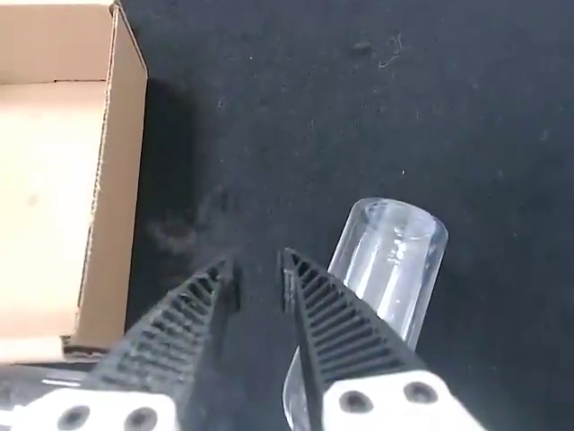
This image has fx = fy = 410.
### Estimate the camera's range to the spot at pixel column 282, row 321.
18.5 cm

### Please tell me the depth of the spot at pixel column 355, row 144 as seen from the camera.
21.8 cm

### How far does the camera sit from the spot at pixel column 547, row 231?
20.0 cm

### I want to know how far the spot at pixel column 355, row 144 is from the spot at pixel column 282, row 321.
10.1 cm

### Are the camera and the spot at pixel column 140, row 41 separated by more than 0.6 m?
nope

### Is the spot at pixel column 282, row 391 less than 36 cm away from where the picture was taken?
yep

